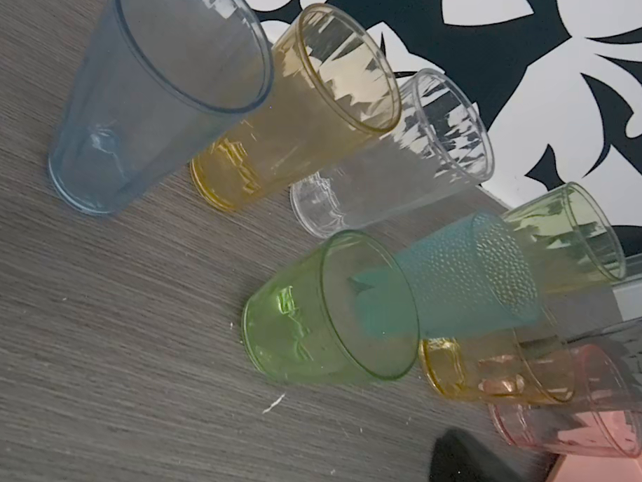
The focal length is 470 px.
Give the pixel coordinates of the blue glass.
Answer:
(153, 94)

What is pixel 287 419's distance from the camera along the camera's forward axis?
34.0cm

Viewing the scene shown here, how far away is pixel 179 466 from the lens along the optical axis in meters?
0.272

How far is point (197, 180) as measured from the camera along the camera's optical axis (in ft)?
1.136

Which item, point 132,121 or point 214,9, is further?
point 214,9

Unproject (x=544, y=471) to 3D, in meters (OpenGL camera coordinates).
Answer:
(0.208, -0.208, -0.557)

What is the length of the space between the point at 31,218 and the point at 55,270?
0.108ft

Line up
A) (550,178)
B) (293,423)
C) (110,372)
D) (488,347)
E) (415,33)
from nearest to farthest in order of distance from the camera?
(110,372), (293,423), (488,347), (415,33), (550,178)

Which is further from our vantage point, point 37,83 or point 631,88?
point 631,88

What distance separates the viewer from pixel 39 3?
0.962 ft

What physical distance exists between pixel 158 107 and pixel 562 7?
0.491 metres

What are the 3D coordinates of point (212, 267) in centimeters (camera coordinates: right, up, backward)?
(-7.9, -1.8, -33.5)

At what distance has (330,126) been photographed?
0.269 metres

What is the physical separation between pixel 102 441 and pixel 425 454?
279 mm

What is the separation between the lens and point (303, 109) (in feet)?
0.870

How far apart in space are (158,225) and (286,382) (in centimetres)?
13.4

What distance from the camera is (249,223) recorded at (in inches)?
14.88

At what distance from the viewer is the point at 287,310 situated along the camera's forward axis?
0.964 ft
